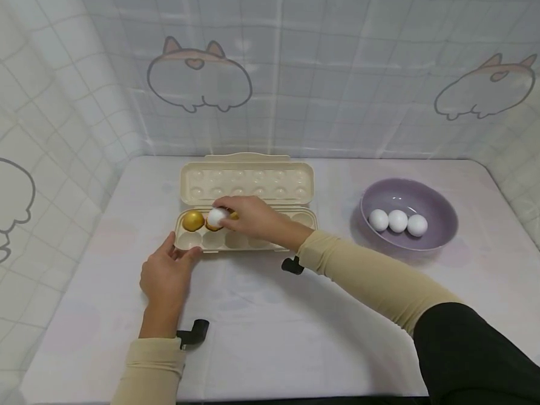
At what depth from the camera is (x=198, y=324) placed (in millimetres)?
499

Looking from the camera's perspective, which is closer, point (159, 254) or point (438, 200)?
point (159, 254)

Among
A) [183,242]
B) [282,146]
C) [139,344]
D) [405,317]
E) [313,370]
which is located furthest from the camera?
[282,146]

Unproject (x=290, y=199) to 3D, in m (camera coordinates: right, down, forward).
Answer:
(0.049, -0.007, 0.655)

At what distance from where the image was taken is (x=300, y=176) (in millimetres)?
655

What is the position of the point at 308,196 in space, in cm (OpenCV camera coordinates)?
(8.9, -1.5, 65.3)

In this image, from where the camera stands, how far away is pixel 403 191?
620 millimetres

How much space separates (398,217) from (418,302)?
0.31 m

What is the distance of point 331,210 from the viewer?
686 millimetres

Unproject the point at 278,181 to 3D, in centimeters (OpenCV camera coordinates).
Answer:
(2.0, -5.5, 65.8)

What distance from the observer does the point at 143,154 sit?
32.30 inches

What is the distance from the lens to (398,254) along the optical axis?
613 millimetres

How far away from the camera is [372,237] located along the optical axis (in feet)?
2.04

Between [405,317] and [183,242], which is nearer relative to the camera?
[405,317]

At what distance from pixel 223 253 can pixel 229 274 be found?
48 millimetres

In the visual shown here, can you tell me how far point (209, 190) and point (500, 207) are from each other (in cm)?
72.2

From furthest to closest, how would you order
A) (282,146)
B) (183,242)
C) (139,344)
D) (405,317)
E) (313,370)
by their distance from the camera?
(282,146)
(183,242)
(313,370)
(139,344)
(405,317)

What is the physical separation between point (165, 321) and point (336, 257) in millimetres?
288

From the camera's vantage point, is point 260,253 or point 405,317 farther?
point 260,253

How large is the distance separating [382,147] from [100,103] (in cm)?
69.5

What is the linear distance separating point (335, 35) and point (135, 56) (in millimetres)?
379

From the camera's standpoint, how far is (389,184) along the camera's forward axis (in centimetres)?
62.7

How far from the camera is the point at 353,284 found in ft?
1.28
